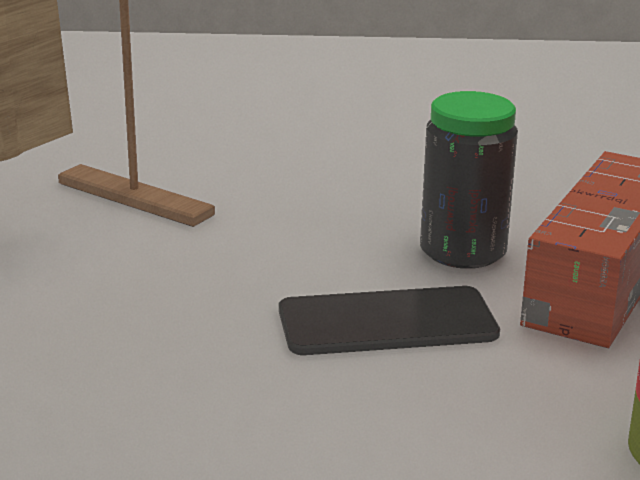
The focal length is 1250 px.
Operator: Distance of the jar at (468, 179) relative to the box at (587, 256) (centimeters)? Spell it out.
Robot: thirteen centimetres
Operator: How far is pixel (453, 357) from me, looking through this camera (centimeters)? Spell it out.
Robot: eighty-nine centimetres
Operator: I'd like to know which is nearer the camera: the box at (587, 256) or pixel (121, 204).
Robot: the box at (587, 256)
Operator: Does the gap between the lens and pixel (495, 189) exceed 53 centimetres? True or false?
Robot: true
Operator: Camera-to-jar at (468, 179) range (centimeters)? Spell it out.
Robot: ninety-seven centimetres
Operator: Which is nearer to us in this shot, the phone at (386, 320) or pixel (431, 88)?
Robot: the phone at (386, 320)
